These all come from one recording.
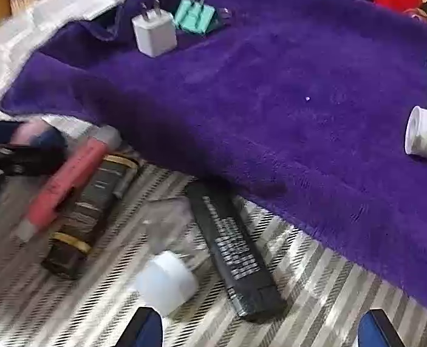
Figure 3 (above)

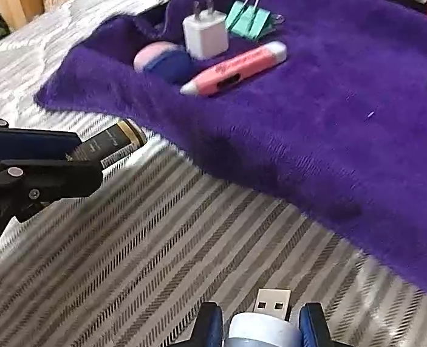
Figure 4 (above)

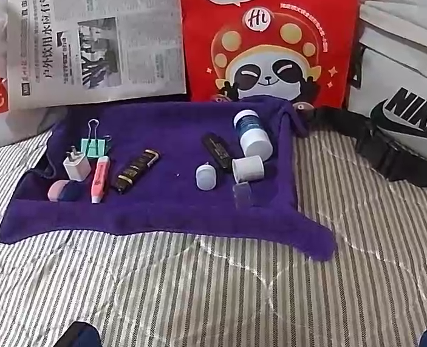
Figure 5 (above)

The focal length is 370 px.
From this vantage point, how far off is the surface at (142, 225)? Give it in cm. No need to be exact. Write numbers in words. thirty-nine centimetres
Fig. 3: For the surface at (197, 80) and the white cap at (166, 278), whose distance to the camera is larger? the surface at (197, 80)
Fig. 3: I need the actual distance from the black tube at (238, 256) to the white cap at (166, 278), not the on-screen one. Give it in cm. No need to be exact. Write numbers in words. three centimetres
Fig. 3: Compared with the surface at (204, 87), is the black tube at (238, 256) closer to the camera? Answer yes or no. yes
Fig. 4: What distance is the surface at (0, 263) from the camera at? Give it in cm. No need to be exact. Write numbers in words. eighteen centimetres
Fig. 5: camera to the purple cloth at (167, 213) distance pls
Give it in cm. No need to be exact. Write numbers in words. thirty-eight centimetres
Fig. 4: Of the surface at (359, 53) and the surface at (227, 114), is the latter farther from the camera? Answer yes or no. no
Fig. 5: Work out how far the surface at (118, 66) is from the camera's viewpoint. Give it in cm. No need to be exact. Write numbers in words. fifty-two centimetres
